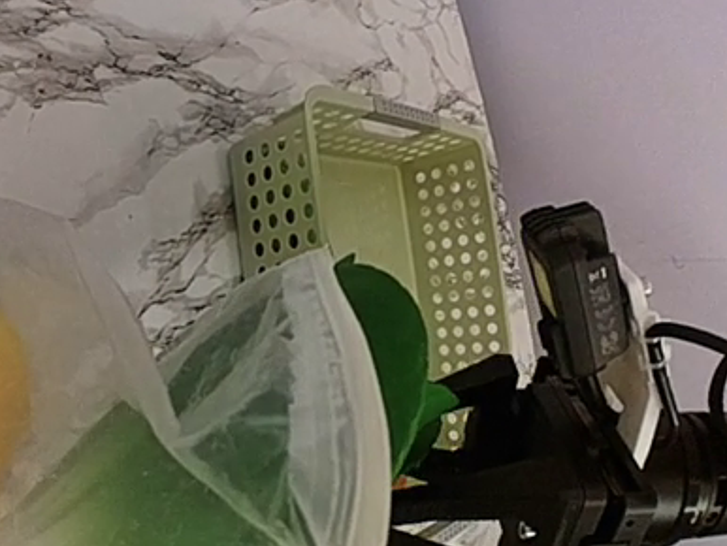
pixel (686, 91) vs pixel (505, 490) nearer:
pixel (505, 490)
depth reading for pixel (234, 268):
40.0 cm
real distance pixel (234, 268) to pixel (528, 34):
50.0 cm
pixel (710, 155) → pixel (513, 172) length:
23.8 cm
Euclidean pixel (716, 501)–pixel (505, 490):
10.2 cm
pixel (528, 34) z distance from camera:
70.6 cm
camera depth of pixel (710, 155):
60.7 cm
